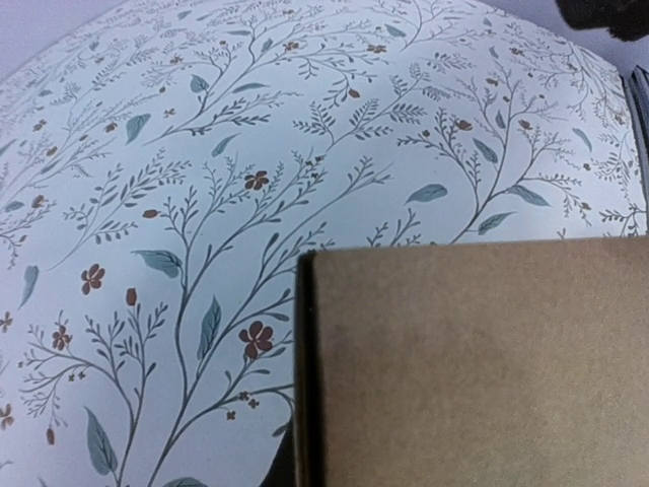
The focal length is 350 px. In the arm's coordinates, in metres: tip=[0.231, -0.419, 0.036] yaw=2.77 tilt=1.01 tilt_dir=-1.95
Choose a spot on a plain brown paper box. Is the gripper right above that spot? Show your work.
Plain brown paper box: at (458, 365)
Going straight down, the gripper lands at: (322, 417)
Error right in the picture ≈ 0.018 m
Error up in the picture ≈ 0.003 m
Picture right, in the arm's axes = (cos(yaw), sin(yaw)) = (cos(2.77), sin(2.77)) = (-0.932, 0.363)
Picture up, in the arm's axes = (-sin(yaw), cos(yaw)) = (-0.363, -0.932)
Move = error right · picture right + error up · picture up = 0.018 · (-0.932, 0.363) + 0.003 · (-0.363, -0.932) = (-0.018, 0.004) m
Goal = tip + move = (0.231, -0.419) + (-0.018, 0.004) = (0.213, -0.415) m
Length of the move = √((-0.018)² + 0.004²) = 0.018 m
Lined up (within 0.02 m)? 0.018 < 0.02, so yes
